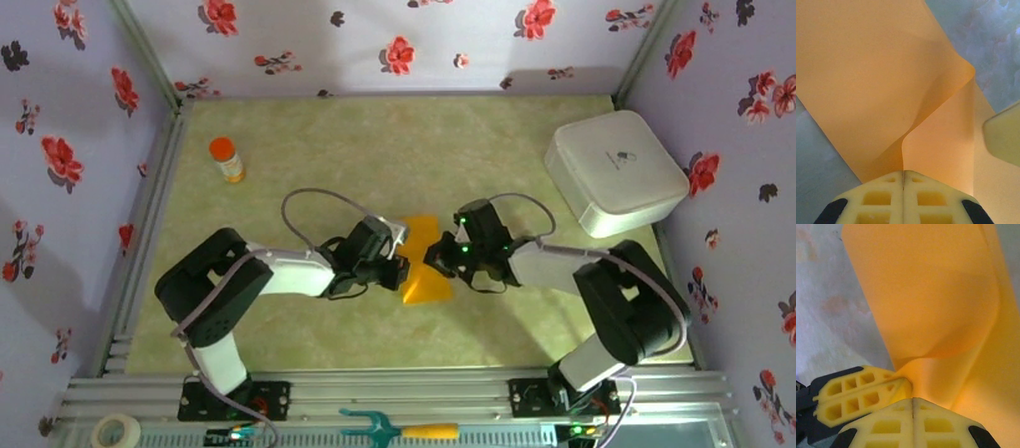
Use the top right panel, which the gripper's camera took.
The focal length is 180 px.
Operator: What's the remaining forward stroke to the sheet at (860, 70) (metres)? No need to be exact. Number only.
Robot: 0.03
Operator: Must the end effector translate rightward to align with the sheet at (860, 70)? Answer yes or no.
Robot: No.
